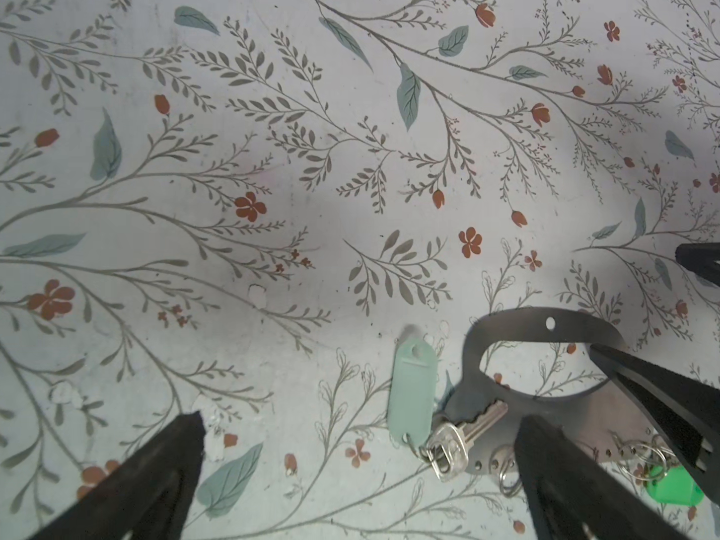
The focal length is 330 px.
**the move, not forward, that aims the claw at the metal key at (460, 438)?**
Right: 0.057 m, down: 0.083 m

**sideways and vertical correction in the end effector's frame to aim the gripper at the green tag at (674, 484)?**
Right: 0.197 m, down: 0.130 m

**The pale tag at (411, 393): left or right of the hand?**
Right

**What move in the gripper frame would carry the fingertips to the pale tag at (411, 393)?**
Right: 0.030 m, down: 0.060 m, forward: 0.063 m

